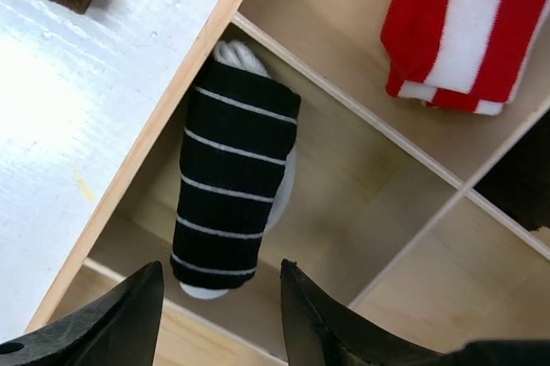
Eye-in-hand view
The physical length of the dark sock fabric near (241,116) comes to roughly 0.083 m.
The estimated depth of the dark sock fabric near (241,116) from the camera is 0.144 m.
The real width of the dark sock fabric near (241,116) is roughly 0.038 m.
